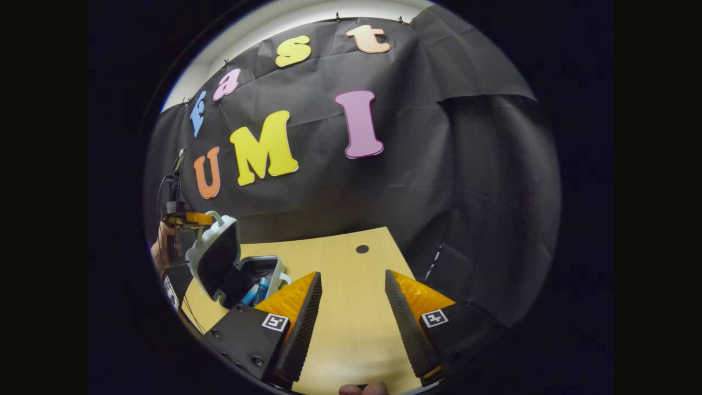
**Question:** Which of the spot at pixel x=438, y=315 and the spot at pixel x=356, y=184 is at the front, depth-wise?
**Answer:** the spot at pixel x=438, y=315

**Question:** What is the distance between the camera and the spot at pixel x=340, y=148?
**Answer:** 67.9 cm

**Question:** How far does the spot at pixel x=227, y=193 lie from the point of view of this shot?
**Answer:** 69.9 cm

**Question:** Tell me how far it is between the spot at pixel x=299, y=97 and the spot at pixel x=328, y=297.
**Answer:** 85.1 cm

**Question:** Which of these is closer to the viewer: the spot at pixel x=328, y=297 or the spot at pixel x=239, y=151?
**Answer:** the spot at pixel x=328, y=297

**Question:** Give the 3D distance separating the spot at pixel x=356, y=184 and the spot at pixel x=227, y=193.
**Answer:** 60.5 cm

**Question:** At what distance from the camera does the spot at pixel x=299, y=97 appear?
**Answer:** 56.9 cm

